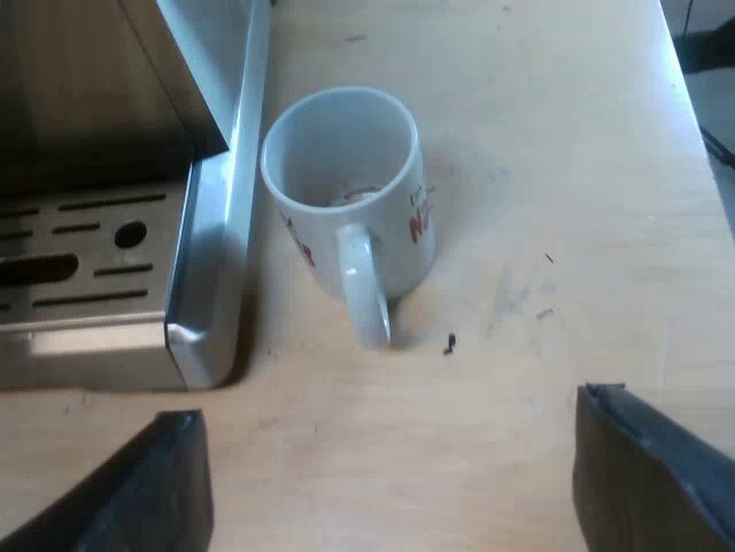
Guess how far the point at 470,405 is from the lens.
37.2 cm
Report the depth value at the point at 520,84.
48.1 cm
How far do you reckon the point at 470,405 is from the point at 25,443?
25.3 cm
